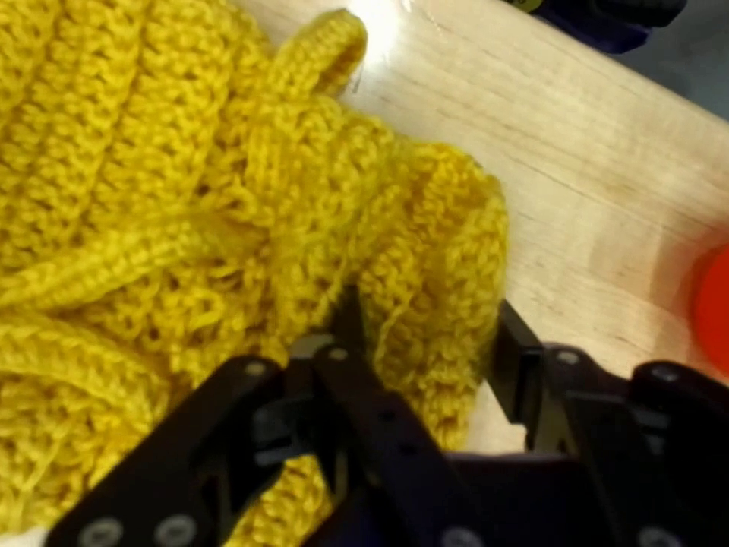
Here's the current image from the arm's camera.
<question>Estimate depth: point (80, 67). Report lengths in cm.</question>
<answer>The depth is 15 cm.</answer>
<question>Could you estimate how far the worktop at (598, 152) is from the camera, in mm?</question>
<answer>Looks like 199 mm.</answer>
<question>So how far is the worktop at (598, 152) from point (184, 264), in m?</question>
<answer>approx 0.14 m</answer>
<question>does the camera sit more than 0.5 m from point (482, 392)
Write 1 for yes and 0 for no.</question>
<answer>0</answer>
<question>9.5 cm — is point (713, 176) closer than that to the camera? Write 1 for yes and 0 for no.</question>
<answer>0</answer>
